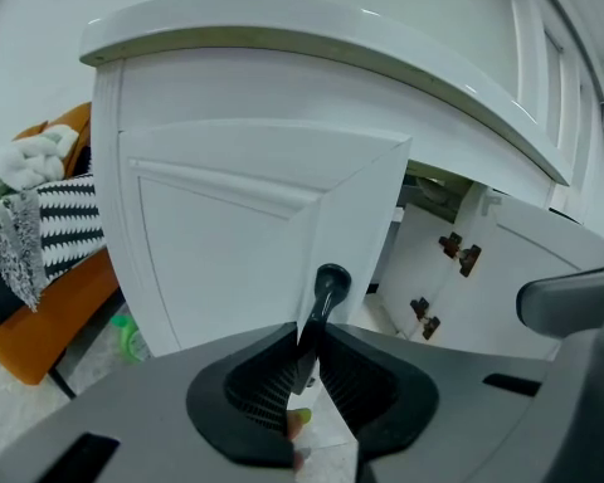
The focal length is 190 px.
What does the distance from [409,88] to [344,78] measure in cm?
8.6

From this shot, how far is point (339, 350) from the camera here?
8.4 centimetres

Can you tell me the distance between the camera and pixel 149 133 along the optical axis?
6.29 inches

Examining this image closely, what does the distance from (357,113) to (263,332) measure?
0.228 m

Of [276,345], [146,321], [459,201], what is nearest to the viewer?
[276,345]

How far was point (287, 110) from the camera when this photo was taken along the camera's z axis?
0.175 m

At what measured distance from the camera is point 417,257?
1.502 ft

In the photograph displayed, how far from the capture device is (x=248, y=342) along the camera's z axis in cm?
8.1

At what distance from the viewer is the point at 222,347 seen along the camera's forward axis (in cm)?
7.3

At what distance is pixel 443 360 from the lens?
5.2 centimetres

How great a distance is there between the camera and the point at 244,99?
0.166 metres

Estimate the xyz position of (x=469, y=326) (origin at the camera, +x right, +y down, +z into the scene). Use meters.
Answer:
(0.316, 0.167, 0.274)

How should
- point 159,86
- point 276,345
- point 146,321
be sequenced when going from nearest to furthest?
1. point 276,345
2. point 159,86
3. point 146,321

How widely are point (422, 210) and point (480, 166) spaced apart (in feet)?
0.765

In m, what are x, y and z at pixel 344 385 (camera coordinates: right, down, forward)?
(0.020, 0.069, 0.078)

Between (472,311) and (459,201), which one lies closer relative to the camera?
(472,311)

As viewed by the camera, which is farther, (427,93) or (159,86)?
(427,93)

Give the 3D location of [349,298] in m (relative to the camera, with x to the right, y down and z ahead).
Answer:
(0.028, 0.034, 0.110)

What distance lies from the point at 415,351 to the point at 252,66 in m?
0.262

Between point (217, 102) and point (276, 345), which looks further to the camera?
point (217, 102)

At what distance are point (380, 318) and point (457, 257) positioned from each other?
32.0cm

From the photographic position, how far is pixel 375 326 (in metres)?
0.524

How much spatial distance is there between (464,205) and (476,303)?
0.196 meters
